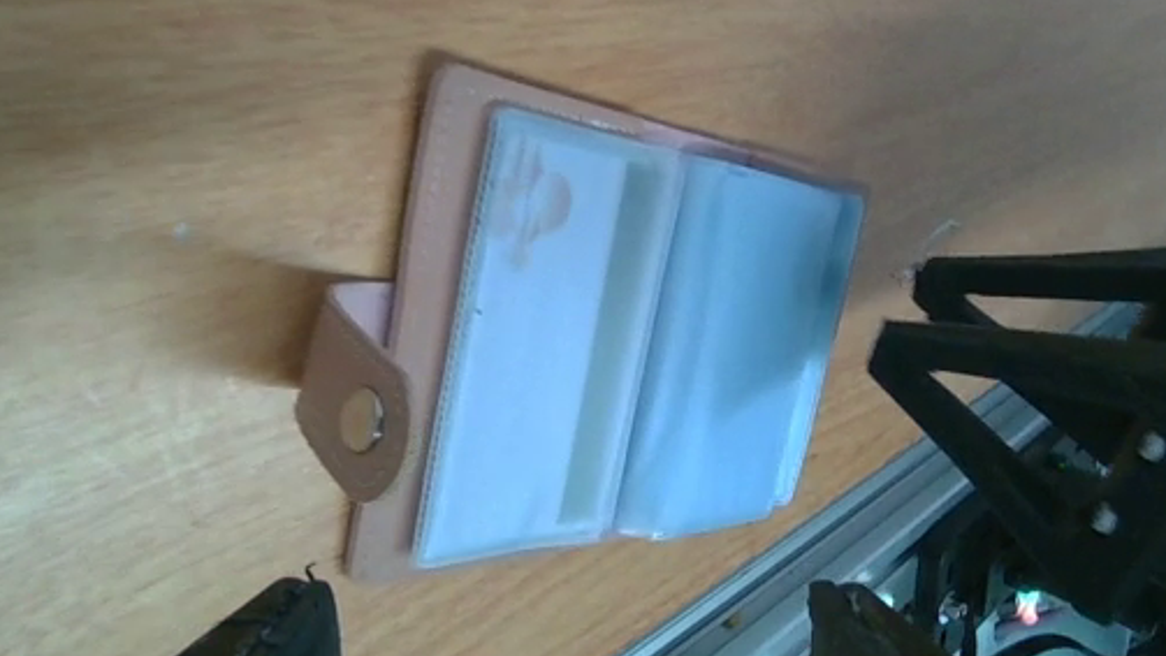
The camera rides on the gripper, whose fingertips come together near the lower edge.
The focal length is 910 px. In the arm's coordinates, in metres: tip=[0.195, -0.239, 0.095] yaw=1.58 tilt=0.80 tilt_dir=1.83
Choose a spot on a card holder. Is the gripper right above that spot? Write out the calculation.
Card holder: at (587, 360)
Spot straight below the gripper: (217, 405)
Gap right in the image ≈ 0.081 m
Gap up in the image ≈ -0.009 m, ignoring height (the point only appears above the landing spot because of the viewpoint)
Image right, in the arm's axes = (cos(yaw), sin(yaw)) = (cos(1.58), sin(1.58)) = (-0.009, 1.000)
Image up, in the arm's axes = (-sin(yaw), cos(yaw)) = (-1.000, -0.009)
Move = gap right × image right + gap up × image up = 0.081 × (-0.009, 1.000) + (-0.009) × (-1.000, -0.009) = (0.008, 0.081) m
Target = tip + move = (0.195, -0.239) + (0.008, 0.081) = (0.203, -0.158) m
Distance to move = √(0.008² + 0.081²) = 0.081 m
Lined up (within 0.02 m)? 0.081 ≥ 0.02, so no
